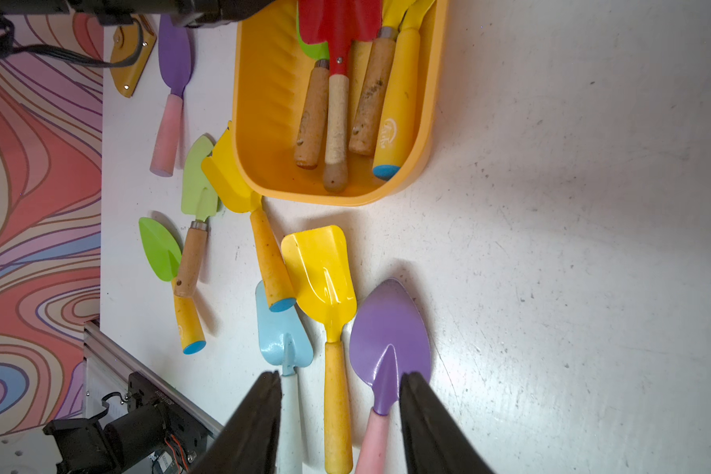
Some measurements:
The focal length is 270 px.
- If a laser pointer held at the purple shovel seen at column 388, row 337 put its dot on the pink handle seen at column 167, row 140, in which direction across the image was it shining, left or right?
- Left
- If the image is covered over from the top downward, is the purple shovel seen at column 388, row 337 hidden before the pink handle seen at column 167, row 140?
- No
- If the image were flipped left-to-right, on which side of the purple shovel seen at column 388, row 337 would the pink handle seen at column 167, row 140 be, left or right?
- Right
- Dragging both straight at the camera, does the purple shovel seen at column 388, row 337 reach it after the pink handle seen at column 167, row 140?
- No
- Applying a synthetic depth-of-field filter focused right near the lens, which would lose more detail, the purple shovel seen at column 388, row 337 or the pink handle seen at column 167, row 140?
- The pink handle
